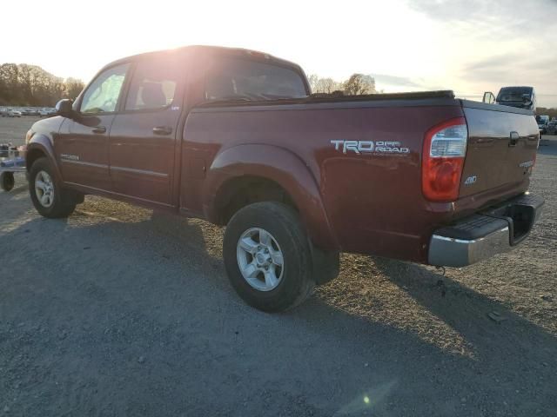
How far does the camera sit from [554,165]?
1380 centimetres

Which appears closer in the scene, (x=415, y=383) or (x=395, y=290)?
(x=415, y=383)

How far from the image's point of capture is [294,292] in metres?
2.98

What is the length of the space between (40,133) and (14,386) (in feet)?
13.5

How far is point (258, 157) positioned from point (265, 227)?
1.66ft

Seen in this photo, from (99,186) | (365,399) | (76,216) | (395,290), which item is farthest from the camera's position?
(76,216)

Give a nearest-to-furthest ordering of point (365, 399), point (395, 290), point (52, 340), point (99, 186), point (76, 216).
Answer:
point (365, 399) < point (52, 340) < point (395, 290) < point (99, 186) < point (76, 216)

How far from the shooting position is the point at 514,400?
229cm

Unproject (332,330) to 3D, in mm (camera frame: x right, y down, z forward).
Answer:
(383, 860, 2971)

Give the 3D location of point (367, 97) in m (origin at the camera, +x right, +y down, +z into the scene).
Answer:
(0.54, -0.68, 2.57)

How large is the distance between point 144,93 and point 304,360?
3.04m

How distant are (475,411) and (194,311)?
6.44ft

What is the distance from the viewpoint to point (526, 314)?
323cm

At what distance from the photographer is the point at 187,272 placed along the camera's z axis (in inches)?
155

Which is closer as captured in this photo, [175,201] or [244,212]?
[244,212]

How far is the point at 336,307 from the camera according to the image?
3.31 m

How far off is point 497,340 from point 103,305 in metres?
2.86

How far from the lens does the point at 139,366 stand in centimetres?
250

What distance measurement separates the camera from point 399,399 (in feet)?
7.47

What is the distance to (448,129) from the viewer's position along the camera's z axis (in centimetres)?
230

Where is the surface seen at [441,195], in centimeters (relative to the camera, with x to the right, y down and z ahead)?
(92, -8, 239)

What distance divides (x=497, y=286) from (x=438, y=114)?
84.5 inches
